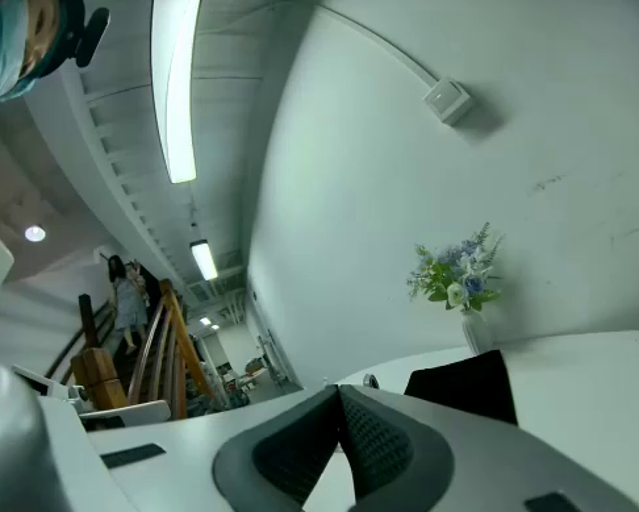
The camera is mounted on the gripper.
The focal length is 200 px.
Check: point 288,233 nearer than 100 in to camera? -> Yes
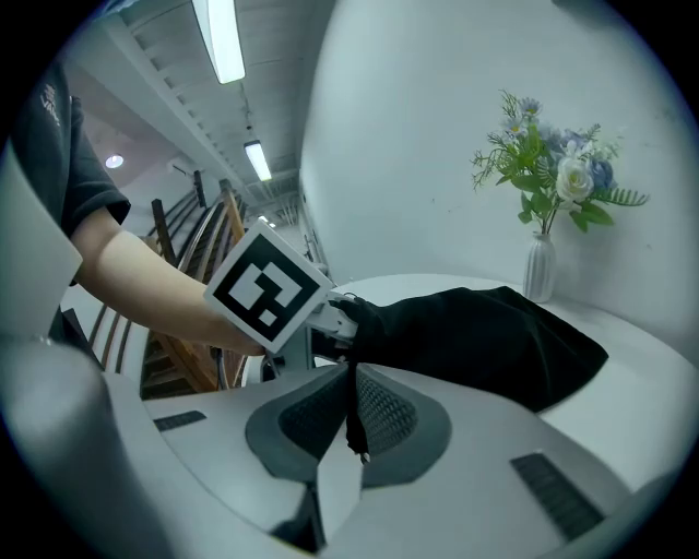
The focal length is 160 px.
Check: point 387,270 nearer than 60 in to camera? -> Yes
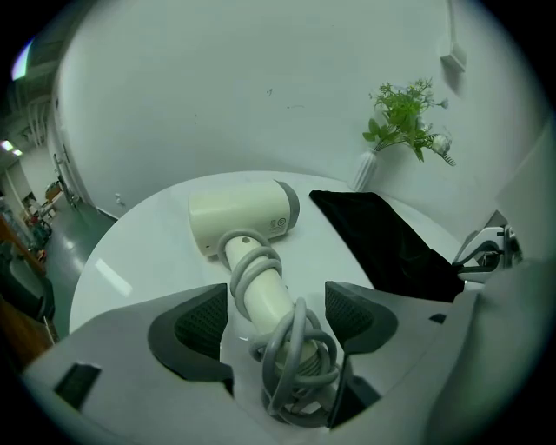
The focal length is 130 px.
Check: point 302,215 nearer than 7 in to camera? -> No
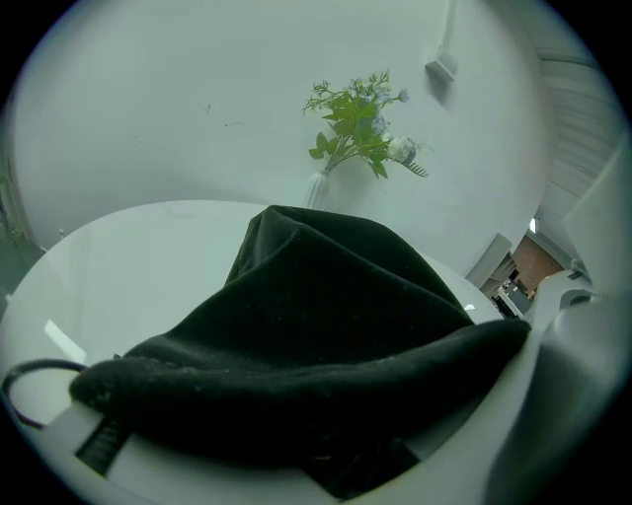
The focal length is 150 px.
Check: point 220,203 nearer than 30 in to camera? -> Yes
